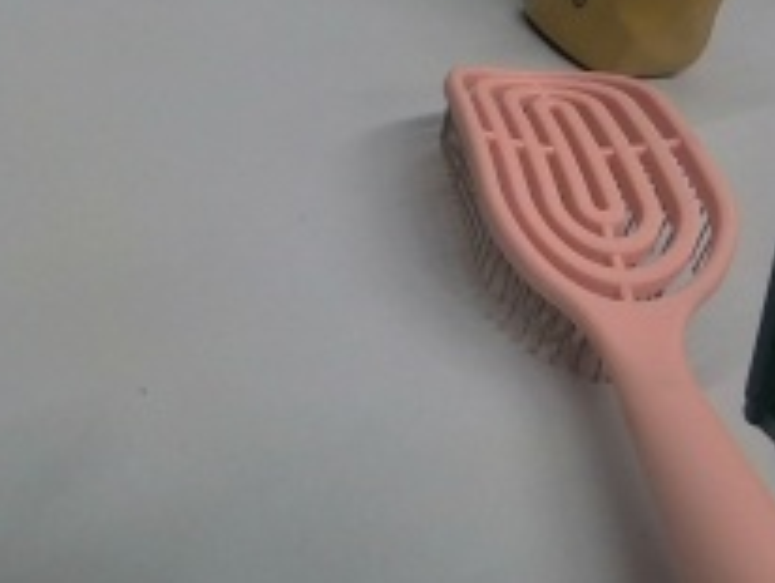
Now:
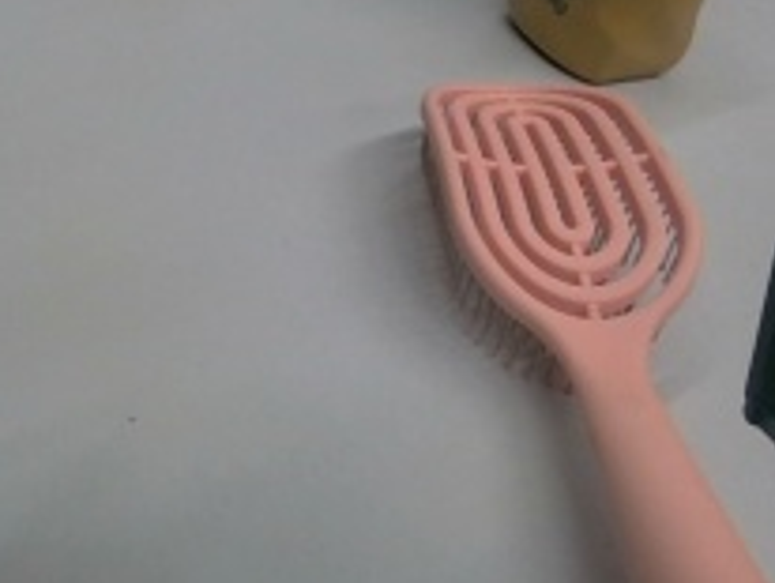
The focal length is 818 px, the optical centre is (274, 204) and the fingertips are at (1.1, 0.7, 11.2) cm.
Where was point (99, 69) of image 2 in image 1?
[108, 46]
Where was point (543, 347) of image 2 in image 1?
[574, 330]
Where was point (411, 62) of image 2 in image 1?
[425, 52]
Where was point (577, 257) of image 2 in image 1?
[608, 239]
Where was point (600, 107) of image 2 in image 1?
[626, 94]
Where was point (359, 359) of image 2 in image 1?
[380, 340]
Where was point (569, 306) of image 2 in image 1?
[603, 288]
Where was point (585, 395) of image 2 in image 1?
[621, 379]
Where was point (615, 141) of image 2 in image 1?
[644, 126]
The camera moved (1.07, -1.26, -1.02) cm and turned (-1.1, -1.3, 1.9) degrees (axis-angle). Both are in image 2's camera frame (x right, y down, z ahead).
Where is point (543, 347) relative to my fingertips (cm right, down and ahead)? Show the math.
Match in image 1: (574, 330)
Lens distortion: small
Without the rotation = (574, 330) rotated by (1.1, 1.3, -1.9) degrees = (598, 305)
Parallax in x = 598 - 543 = 55 px
Pixels from centre = 598 - 274 = 324 px
Depth = (focal length * move right - pixels from centre * move ahead) / parallax = (818 * 1.07 - 324 * (-1.02)) / 55 = (875.26 - (-330.48)) / 55 = 1205.74 / 55 = 21.9 cm
Right of the camera = (x - centre x) * depth / focal length = (543 - 274) * 21.9 / 818 = 7.2 cm
Down from the camera = (y - centre y) * depth / focal length = (347 - 204) * 21.9 / 818 = 3.8 cm
Offset = (right, down, depth) - fingertips = (7.2, 3.8, 21.9) - (1.1, 0.7, 11.2) = (6.1, 3.1, 10.7) cm
Would closing now pinch that exact spot? no
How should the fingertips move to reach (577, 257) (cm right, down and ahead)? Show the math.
Match in image 1: (608, 239)
Lens distortion: small
Without the rotation = (608, 239) rotated by (1.1, 1.3, -1.9) degrees = (630, 212)
Parallax in x = 630 - 577 = 53 px
Pixels from centre = 630 - 274 = 356 px
Depth = (focal length * move right - pixels from centre * move ahead) / parallax = (818 * 1.07 - 356 * (-1.02)) / 53 = (875.26 - (-363.12)) / 53 = 1238.38 / 53 = 23.4 cm
Right of the camera = (x - centre x) * depth / focal length = (577 - 274) * 23.4 / 818 = 8.7 cm
Down from the camera = (y - centre y) * depth / focal length = (257 - 204) * 23.4 / 818 = 1.5 cm
Offset = (right, down, depth) - fingertips = (8.7, 1.5, 23.4) - (1.1, 0.7, 11.2) = (7.6, 0.8, 12.2) cm
Would closing now pinch that exact spot? no
